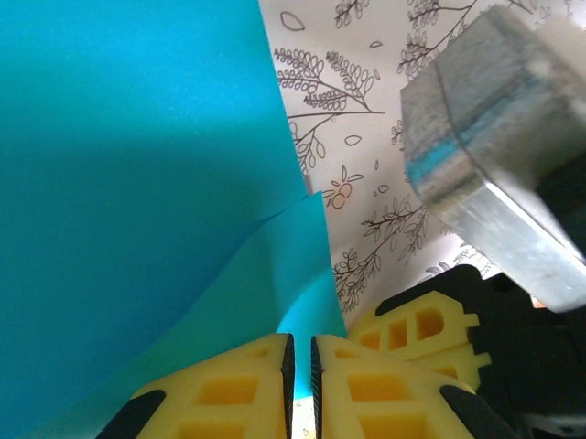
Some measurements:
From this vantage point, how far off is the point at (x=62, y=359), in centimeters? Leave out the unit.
7.3
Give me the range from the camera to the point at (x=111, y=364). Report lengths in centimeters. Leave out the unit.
7.8
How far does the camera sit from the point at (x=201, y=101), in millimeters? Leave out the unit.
77
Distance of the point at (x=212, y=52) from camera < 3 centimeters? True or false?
false
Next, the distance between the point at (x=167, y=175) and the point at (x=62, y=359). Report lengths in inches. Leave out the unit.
1.7
